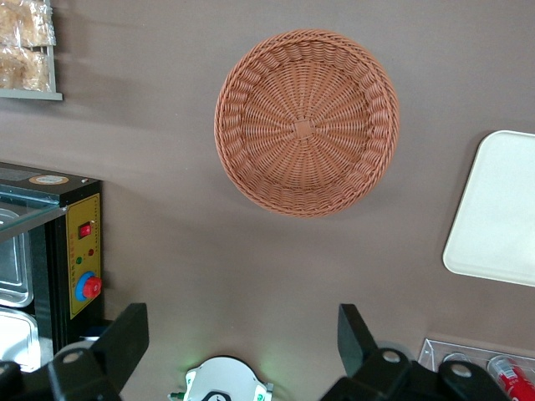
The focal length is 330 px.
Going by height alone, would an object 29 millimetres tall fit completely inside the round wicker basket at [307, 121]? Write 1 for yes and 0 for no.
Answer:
1
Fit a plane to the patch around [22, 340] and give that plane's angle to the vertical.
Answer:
84°
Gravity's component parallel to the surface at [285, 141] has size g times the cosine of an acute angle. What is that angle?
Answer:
88°
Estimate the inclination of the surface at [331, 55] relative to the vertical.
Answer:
33°
